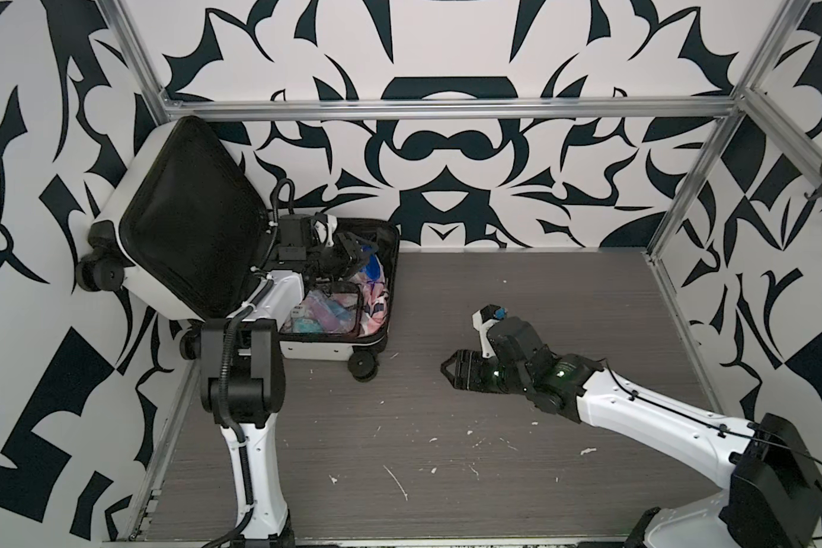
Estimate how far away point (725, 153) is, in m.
1.018
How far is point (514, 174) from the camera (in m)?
1.115
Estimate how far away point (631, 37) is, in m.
0.871
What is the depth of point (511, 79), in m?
0.931
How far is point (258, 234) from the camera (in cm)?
113.4
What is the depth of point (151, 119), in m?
0.952
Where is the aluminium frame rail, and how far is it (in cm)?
(703, 106), 96.6 cm
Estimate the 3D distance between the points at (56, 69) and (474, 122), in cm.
75.7
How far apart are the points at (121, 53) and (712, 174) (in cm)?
128.6
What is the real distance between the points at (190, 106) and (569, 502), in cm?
110.2
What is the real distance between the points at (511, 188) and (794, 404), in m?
0.725
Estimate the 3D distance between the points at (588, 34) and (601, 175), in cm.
34.5
